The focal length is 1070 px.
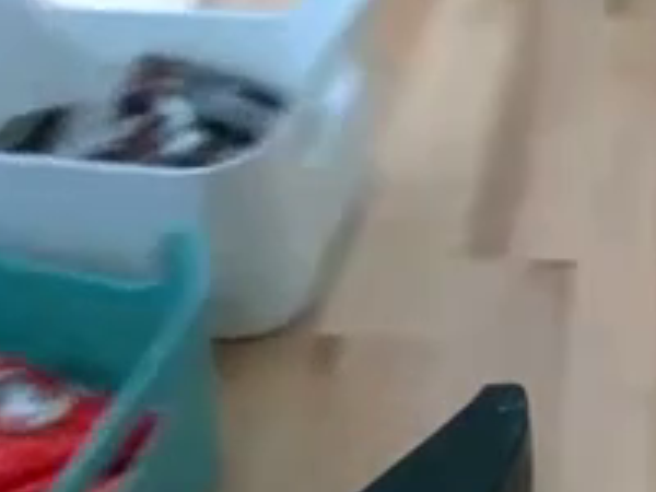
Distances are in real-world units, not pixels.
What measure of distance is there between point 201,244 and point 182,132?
0.144 metres

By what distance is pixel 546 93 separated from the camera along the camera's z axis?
480 millimetres

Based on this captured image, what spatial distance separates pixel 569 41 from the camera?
50.8 centimetres

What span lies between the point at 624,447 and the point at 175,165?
209mm

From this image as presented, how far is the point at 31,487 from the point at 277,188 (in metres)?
0.113

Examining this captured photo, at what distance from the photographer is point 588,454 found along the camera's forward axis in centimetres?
32.5

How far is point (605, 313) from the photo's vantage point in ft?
1.212

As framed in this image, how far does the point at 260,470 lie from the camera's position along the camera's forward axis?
0.347 meters

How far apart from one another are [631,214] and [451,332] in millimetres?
92

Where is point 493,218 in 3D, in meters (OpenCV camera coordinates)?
(0.066, -0.011, 0.420)

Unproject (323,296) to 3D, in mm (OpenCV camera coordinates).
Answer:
(0, 19, 403)

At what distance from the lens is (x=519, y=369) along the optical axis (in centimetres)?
35.8

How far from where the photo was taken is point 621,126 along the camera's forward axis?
451mm

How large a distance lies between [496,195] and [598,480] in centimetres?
14.7

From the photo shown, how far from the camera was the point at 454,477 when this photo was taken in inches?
3.24

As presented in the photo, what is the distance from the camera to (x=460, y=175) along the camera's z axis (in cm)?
44.3

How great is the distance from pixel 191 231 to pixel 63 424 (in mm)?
77

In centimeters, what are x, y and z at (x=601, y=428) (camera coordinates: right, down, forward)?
(8.8, 5.9, 33.2)
